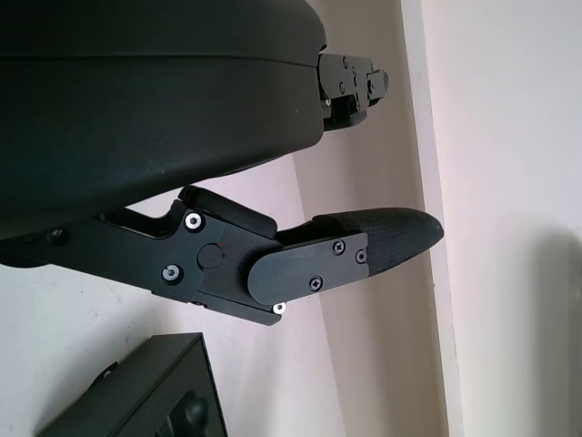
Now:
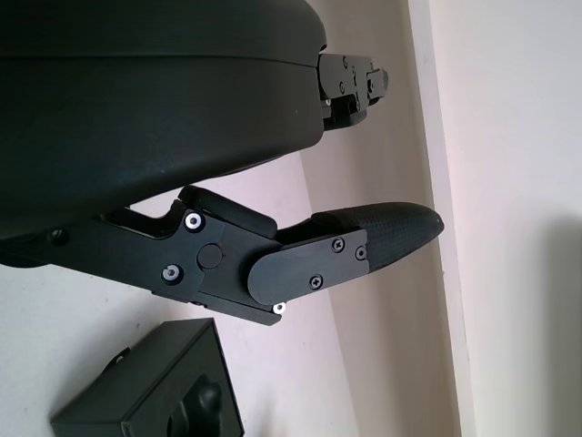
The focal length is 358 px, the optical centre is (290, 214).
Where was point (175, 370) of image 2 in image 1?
[163, 386]
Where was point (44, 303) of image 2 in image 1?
[32, 319]
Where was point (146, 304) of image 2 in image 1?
[135, 319]
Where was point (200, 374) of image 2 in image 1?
[187, 390]
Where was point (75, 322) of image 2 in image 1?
[64, 337]
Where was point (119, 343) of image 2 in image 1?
[107, 358]
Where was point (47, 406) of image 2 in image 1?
[33, 422]
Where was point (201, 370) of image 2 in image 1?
[188, 386]
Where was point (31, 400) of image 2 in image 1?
[16, 416]
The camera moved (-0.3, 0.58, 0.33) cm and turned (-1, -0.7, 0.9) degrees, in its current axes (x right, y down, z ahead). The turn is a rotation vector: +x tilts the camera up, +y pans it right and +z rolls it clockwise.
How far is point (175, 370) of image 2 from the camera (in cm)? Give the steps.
In image 1: (163, 386)
Lens distortion: small
With the camera's turn undone = (163, 386) rotated by (1, 0.7, -0.9) degrees = (172, 380)
Disparity in y = 380 - 370 = 10 px
Pixels from centre = 380 - 214 = 166 px
Depth = (focal length * move down - pixels from centre * move ahead) / disparity = (358 * 0.58 - 166 * 0.33) / 10 = (207.64 - 54.78) / 10 = 152.86 / 10 = 15.3 cm
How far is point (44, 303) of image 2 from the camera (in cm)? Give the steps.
In image 1: (32, 319)
Lens distortion: small
With the camera's turn undone = (32, 319) rotated by (1, 0.7, -0.9) degrees = (41, 315)
Disparity in y = 315 - 303 = 12 px
Pixels from centre = 315 - 214 = 101 px
Depth = (focal length * move down - pixels from centre * move ahead) / disparity = (358 * 0.58 - 101 * 0.33) / 12 = (207.64 - 33.33) / 12 = 174.31 / 12 = 14.5 cm
